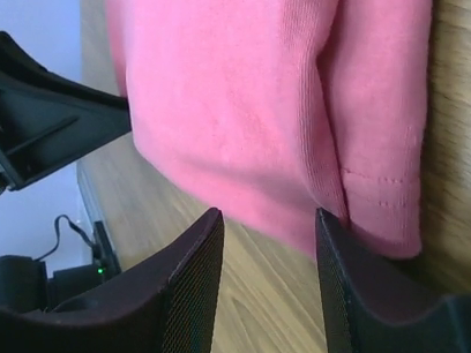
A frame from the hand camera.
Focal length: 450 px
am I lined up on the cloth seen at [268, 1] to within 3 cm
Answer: No
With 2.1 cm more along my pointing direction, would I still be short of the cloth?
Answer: Yes
